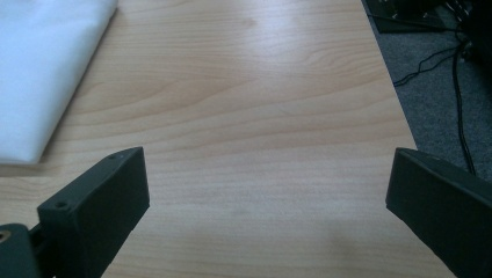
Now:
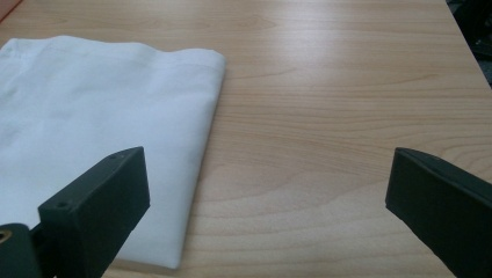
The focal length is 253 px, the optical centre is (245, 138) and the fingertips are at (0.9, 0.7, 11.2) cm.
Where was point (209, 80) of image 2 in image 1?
[94, 9]
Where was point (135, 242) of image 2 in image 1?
out of view
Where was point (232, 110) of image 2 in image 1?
[119, 39]
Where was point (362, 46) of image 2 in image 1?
out of view
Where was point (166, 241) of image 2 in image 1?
[20, 138]
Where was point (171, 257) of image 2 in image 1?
[25, 152]
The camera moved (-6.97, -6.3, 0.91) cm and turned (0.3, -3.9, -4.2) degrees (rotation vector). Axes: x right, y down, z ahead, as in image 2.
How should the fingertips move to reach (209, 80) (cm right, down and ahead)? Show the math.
Same point in image 1: (94, 9)
Lens distortion: small
Without the rotation = (94, 9) rotated by (-0.3, 3.9, 4.2) degrees = (126, 6)
Shift in x = 126 - 209 = -83 px
Pixels from centre = 126 - 245 = -119 px
Depth = (focal length · move right - pixels from centre · move ahead) / shift = (253 · (-6.97) - (-119) · 0.91) / (-83) = (-1763.41 - (-108.29)) / (-83) = -1655.12 / (-83) = 19.9 cm
Right of the camera = (x - centre x) · depth / focal length = (209 - 245) · 19.9 / 253 = -2.8 cm
Down from the camera = (y - centre y) · depth / focal length = (80 - 138) · 19.9 / 253 = -4.6 cm
Offset = (right, down, depth) - fingertips = (-2.8, -4.6, 19.9) - (0.9, 0.7, 11.2) = (-3.7, -5.3, 8.7) cm
Would the fingertips close on that exact spot? no
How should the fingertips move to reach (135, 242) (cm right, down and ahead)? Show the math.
Same point in image 1: out of view, so can't triangulate
Estimated depth ≈ 13.9 cm
Right of the camera = (x - centre x) · depth / focal length = (135 - 245) · 13.9 / 253 = -6.0 cm
Down from the camera = (y - centre y) · depth / focal length = (242 - 138) · 13.9 / 253 = 5.7 cm
Offset = (right, down, depth) - fingertips = (-6.0, 5.7, 13.9) - (0.9, 0.7, 11.2) = (-6.9, 5.0, 2.7) cm
Would the fingertips close on that exact spot? no
